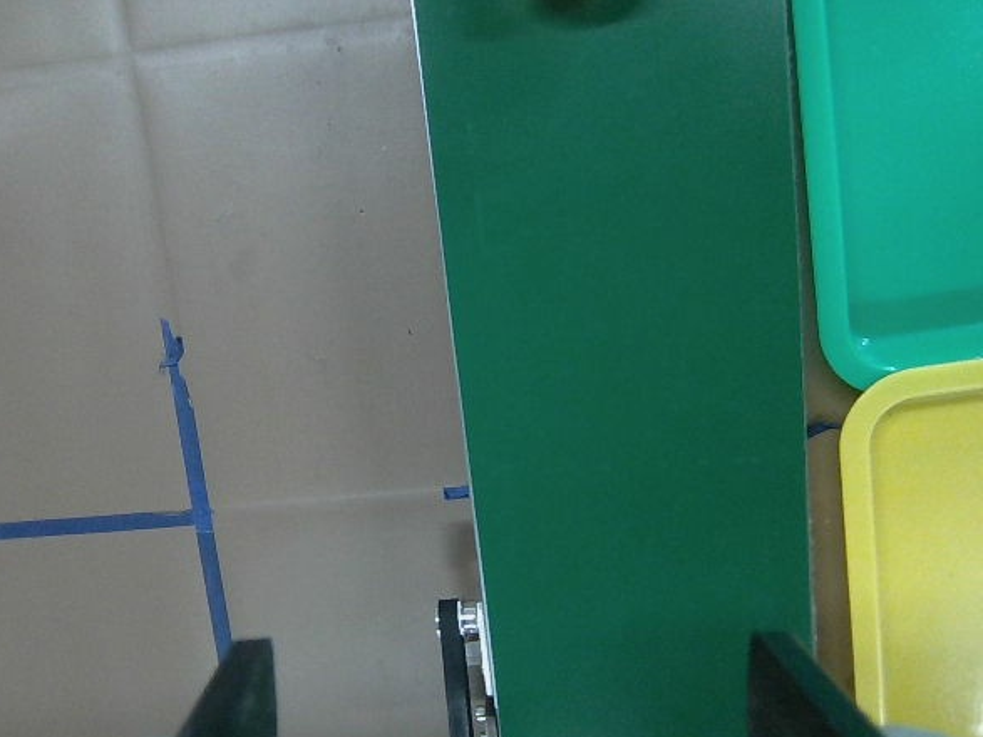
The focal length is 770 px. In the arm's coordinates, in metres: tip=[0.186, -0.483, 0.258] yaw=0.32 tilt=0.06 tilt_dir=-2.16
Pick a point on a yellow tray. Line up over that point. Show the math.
Yellow tray: pixel (913, 431)
Spot straight below the gripper: (499, 450)
Gap right in the picture ~ 0.214 m
Gap up in the picture ~ -0.006 m (measured in the arm's xy plane; from this camera angle, the point appears above the landing spot)
Picture right, in the arm's axes = (cos(yaw), sin(yaw)) = (cos(0.32), sin(0.32)) = (0.949, 0.315)
Picture up, in the arm's axes = (-sin(yaw), cos(yaw)) = (-0.315, 0.949)
Move = gap right * picture right + gap up * picture up = 0.214 * (0.949, 0.315) + (-0.006) * (-0.315, 0.949) = (0.205, 0.062) m
Goal = tip + move = (0.186, -0.483) + (0.205, 0.062) = (0.391, -0.421) m
Length of the move = sqrt(0.205**2 + 0.062**2) = 0.214 m
Lined up to begin with (within 0.02 m)? 0.214 >= 0.02, so no
